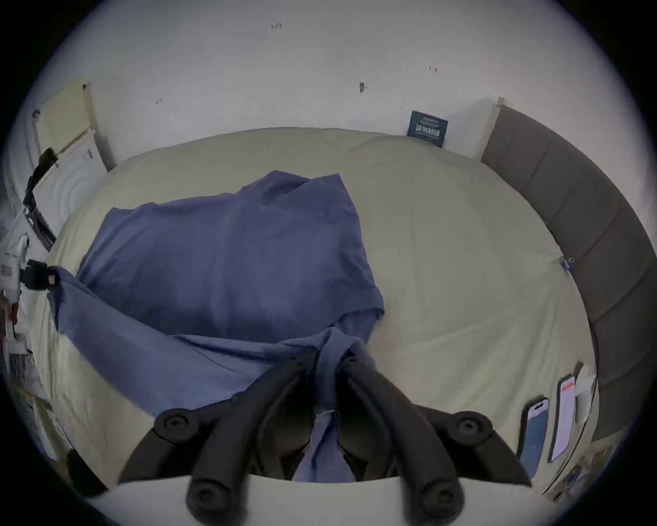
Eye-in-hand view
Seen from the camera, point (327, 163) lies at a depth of 41 centimeters.
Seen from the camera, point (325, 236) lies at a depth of 24 centimeters.
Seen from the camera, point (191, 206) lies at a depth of 27 centimeters.
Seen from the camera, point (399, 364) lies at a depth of 17 centimeters.
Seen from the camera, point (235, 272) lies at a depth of 21 centimeters.
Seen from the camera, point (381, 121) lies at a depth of 65 centimeters.
